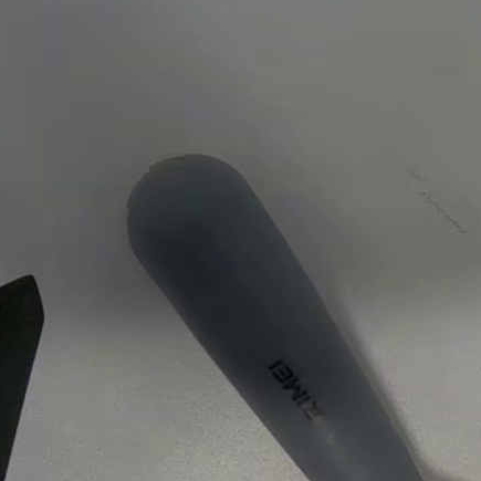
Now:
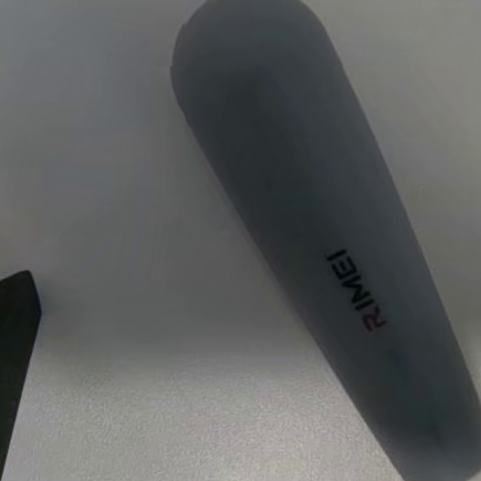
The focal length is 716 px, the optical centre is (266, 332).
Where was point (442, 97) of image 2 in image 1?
[355, 217]
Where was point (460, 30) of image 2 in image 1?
[363, 163]
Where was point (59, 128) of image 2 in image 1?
[38, 272]
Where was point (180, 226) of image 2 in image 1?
[147, 341]
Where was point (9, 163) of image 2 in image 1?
hidden
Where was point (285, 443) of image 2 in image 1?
out of view
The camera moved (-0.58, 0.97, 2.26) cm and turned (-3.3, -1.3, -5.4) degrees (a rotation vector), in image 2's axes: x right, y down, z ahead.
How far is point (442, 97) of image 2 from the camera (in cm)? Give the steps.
Match in image 1: (355, 217)
Lens distortion: small
With the camera's turn undone = (355, 217) rotated by (3.3, 1.3, 5.4) degrees = (385, 184)
Parallax in y = 184 - 97 = 87 px
Pixels from centre = 184 - 332 = -148 px
Depth = (focal length × move down - pixels from centre × move ahead) / parallax = (716 × 0.97 - (-148) × 2.26) / 87 = (694.52 - (-334.48)) / 87 = 1029 / 87 = 11.8 cm
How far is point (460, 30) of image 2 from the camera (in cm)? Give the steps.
Match in image 1: (363, 163)
Lens distortion: small
With the camera's turn undone = (363, 163) rotated by (3.3, 1.3, 5.4) degrees = (399, 129)
Parallax in y = 129 - 30 = 99 px
Pixels from centre = 129 - 332 = -203 px
Depth = (focal length × move down - pixels from centre × move ahead) / parallax = (716 × 0.97 - (-203) × 2.26) / 99 = (694.52 - (-458.78)) / 99 = 1153.3 / 99 = 11.6 cm
